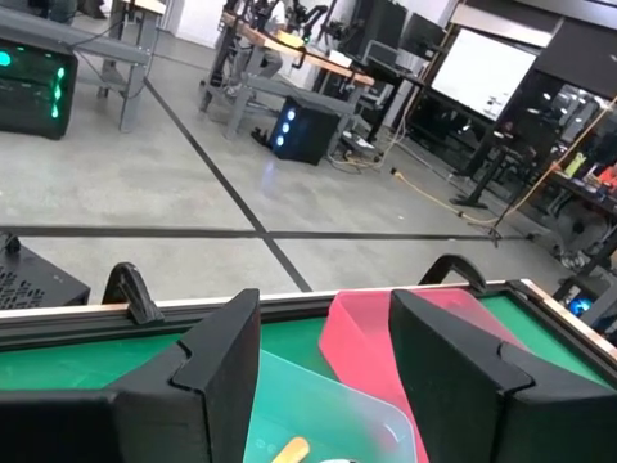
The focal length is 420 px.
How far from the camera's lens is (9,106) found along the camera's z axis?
1944mm

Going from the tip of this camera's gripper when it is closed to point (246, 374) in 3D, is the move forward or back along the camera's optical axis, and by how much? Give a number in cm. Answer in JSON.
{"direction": "back", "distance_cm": 2.7}

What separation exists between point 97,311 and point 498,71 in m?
5.468

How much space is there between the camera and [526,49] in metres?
4.782

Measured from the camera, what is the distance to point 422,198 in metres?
3.934

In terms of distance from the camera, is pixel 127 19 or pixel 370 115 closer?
pixel 127 19

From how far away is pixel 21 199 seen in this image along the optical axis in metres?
1.634

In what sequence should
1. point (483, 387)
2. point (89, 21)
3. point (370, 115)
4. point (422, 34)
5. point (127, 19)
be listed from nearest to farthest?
point (483, 387)
point (127, 19)
point (89, 21)
point (422, 34)
point (370, 115)

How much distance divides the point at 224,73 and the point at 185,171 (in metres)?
1.435

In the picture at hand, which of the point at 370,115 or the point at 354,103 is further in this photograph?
the point at 370,115

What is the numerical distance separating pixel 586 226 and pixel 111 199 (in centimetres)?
403.2

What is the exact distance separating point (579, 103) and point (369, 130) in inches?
82.62

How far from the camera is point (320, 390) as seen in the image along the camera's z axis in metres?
0.342

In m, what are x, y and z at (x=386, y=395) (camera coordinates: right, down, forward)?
(0.072, 0.154, 0.392)

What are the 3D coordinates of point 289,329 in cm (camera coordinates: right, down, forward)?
(-2.2, 11.0, 46.6)

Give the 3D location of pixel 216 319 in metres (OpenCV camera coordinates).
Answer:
(-0.019, 0.018, 0.083)

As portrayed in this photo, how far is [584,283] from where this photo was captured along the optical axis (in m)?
2.483

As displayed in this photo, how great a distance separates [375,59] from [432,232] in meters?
1.515

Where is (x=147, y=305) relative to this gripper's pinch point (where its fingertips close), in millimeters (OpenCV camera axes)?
(-150, 47, 257)

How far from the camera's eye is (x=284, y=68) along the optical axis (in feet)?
11.636

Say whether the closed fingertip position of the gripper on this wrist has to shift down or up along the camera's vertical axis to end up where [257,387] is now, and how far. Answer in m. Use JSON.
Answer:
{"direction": "down", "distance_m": 0.115}

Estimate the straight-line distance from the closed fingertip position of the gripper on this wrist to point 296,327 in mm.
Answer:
377

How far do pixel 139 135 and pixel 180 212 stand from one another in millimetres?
867

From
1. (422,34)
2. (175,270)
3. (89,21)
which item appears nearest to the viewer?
(175,270)

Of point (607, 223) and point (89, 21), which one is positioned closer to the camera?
point (89, 21)

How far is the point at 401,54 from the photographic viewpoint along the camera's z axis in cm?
355.1

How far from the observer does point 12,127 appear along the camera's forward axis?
2.003m
